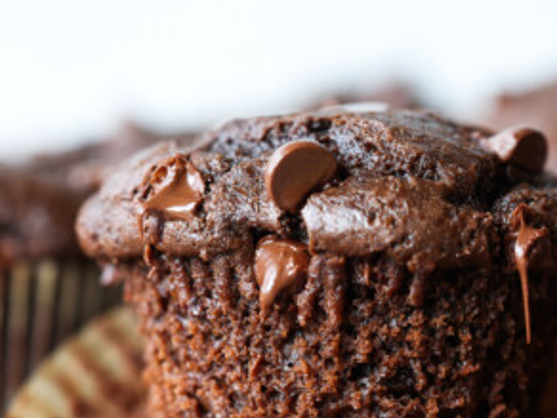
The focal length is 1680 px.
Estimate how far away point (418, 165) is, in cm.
23.0
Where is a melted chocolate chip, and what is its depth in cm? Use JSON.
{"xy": [523, 256], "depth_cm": 22.7}
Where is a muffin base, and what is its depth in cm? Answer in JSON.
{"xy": [340, 365], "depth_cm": 23.2}
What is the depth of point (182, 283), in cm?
23.9
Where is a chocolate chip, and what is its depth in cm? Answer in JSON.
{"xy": [279, 268], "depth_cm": 22.5}
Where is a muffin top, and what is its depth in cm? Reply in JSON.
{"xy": [357, 195], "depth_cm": 22.4}
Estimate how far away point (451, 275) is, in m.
0.23
